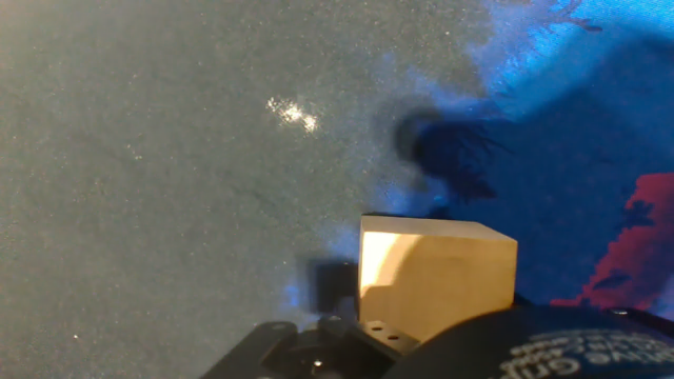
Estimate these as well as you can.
Point (x=17, y=319) lies at roughly 25.1 cm from the camera.
Point (x=273, y=288) appears at a camera distance of 24.8 cm.
From where the picture was taken, point (x=320, y=73) is about 23.3 cm away.
The 3D distance between point (x=365, y=38) and point (x=17, y=319) comes to 23.2 cm.
Point (x=571, y=301) lies at roughly 24.7 cm from the camera.
Point (x=496, y=75) sits 23.2 cm from the camera.
The z-distance from the camera to point (x=66, y=100) is 23.5 cm.
